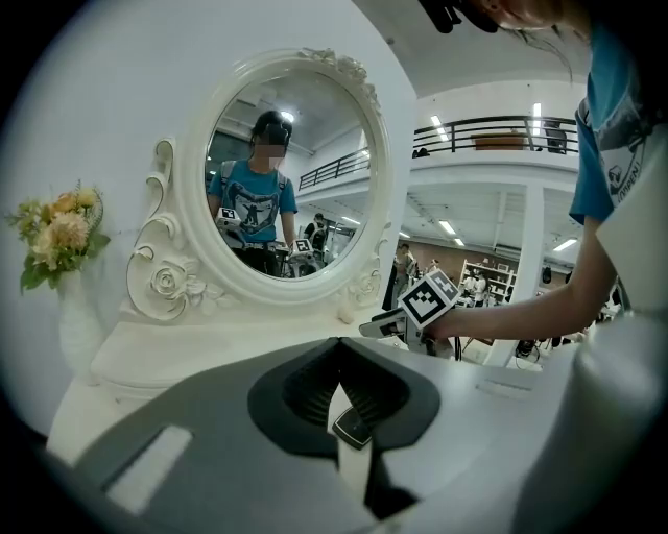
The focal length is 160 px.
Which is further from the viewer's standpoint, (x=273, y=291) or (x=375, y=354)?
(x=273, y=291)

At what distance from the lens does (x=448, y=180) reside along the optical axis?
1929mm

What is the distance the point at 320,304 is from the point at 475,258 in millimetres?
6001

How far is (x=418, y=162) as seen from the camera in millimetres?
2239

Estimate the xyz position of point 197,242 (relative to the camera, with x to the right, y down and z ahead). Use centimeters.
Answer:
(-22.9, -3.6, 21.0)

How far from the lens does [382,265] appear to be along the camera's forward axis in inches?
22.49

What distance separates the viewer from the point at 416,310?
9.11 inches

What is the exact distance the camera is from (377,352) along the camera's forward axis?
0.257 ft

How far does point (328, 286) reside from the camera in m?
0.41

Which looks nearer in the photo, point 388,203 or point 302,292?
point 302,292

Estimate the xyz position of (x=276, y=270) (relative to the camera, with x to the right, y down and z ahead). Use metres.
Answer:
(-0.139, 0.014, 0.349)

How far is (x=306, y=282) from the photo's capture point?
1.266 ft

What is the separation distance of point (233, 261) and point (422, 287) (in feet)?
1.07

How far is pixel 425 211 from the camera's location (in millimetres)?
3588

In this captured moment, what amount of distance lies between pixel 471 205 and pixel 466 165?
4.454ft

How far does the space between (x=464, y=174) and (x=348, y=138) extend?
7.976 feet

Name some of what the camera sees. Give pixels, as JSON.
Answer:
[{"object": "compact", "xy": [353, 426]}]

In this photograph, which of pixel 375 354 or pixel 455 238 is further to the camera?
pixel 455 238
